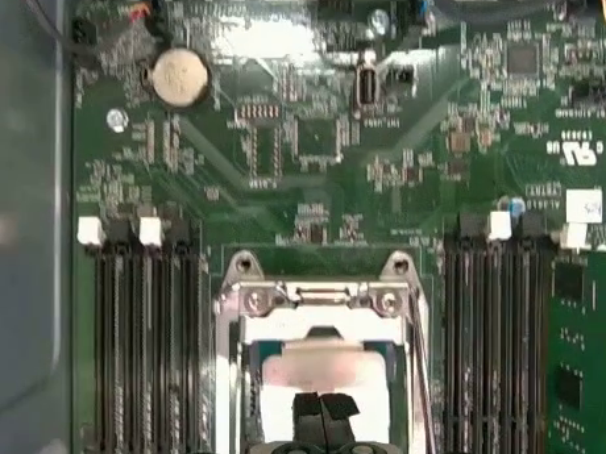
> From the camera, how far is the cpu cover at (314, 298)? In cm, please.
18.3 cm
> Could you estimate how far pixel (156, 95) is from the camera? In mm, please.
183 mm
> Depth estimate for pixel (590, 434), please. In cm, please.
16.3 cm
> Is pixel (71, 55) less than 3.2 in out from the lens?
no
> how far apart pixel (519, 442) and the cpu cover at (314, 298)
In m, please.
0.090 m
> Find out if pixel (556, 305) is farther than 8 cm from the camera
yes
